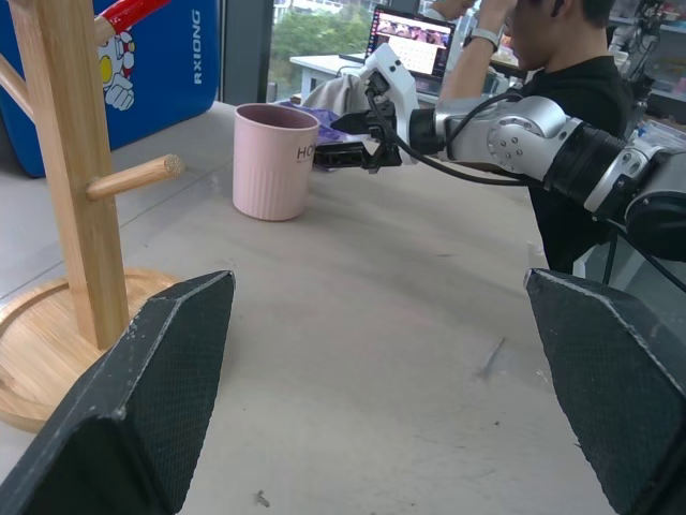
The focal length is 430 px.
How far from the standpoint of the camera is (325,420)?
23.7cm

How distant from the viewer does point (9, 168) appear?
1.272 ft

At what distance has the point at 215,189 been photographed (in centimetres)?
44.7

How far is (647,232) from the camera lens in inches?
11.93

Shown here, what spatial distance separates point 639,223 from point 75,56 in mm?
352

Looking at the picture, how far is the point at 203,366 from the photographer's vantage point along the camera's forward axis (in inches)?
3.18

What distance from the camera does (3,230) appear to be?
1.064 ft

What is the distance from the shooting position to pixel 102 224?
20.4 centimetres

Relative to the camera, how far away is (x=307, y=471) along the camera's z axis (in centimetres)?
21.0

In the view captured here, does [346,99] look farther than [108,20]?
Yes

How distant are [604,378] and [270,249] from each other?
1.052 feet

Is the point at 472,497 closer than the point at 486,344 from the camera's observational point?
Yes

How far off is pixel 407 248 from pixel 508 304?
0.107 metres

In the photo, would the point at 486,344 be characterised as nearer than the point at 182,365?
No

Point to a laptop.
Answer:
[417,38]

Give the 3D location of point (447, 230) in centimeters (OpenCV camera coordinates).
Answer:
(11.4, -3.3, 46.7)

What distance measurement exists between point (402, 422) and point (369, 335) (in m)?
0.071

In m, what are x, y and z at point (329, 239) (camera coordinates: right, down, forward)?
(-0.014, -0.019, 0.406)
